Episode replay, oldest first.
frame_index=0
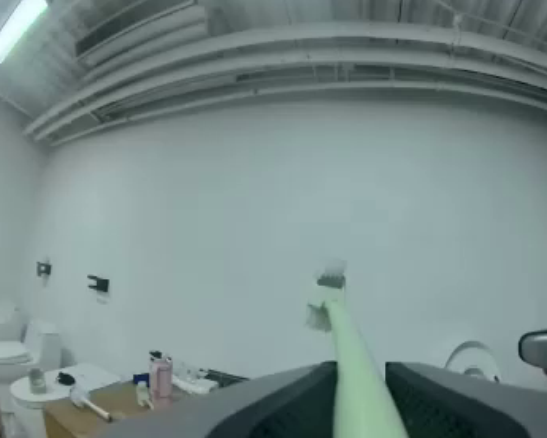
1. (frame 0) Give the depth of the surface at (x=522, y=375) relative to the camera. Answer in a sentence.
It's roughly 25.6 inches from the lens.
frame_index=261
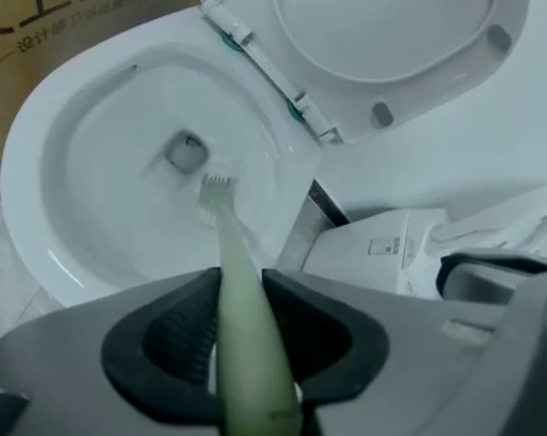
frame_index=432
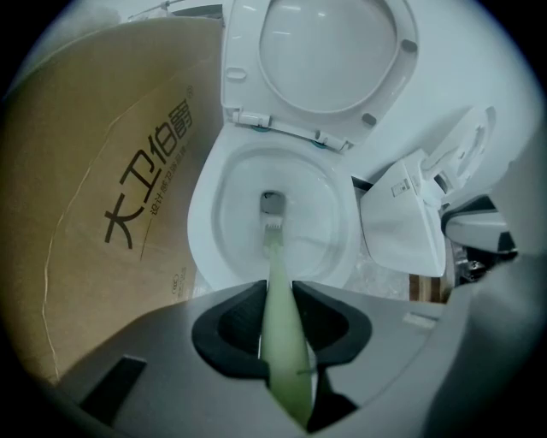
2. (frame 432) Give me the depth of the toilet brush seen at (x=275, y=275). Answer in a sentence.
The toilet brush seen at (x=275, y=275) sits about 4.7 inches away.
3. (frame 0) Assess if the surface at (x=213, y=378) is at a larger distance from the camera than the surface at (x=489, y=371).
yes
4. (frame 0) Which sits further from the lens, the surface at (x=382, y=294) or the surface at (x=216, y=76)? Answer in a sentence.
My answer is the surface at (x=216, y=76).
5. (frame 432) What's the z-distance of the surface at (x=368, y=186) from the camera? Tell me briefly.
About 32.9 inches from the camera.
